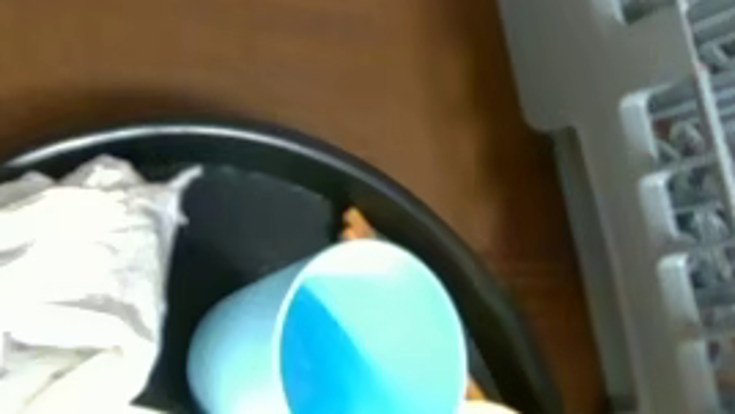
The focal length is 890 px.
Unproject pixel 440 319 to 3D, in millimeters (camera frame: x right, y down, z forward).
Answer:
(24, 38, 314)

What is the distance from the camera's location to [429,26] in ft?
1.515

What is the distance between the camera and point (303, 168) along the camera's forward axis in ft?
1.238

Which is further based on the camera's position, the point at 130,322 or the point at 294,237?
the point at 294,237

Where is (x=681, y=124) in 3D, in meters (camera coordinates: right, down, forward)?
(0.149, -0.040, 0.435)

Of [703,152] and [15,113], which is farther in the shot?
[703,152]

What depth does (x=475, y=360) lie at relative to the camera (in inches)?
16.82

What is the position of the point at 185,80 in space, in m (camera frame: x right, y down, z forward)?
(-0.077, -0.053, 0.367)

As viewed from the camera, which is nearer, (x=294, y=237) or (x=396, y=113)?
(x=294, y=237)

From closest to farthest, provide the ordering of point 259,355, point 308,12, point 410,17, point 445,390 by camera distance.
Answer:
point 259,355 < point 445,390 < point 308,12 < point 410,17

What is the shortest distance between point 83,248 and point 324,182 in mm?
127

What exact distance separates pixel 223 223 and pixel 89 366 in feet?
0.318

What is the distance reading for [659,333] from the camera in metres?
0.442

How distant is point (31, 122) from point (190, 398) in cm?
12.0

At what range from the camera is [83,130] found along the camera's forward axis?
1.021 feet

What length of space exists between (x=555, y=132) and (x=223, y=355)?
25.0cm

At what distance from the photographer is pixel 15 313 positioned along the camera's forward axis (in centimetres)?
27.0

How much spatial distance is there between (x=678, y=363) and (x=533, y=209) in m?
0.103

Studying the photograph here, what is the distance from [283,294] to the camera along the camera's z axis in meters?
0.282

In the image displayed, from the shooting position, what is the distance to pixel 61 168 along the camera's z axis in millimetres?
309

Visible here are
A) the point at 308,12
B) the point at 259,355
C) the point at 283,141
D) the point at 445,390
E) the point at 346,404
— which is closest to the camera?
the point at 259,355

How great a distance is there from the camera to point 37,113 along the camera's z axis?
32.5 cm

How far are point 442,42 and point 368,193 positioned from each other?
0.115 meters
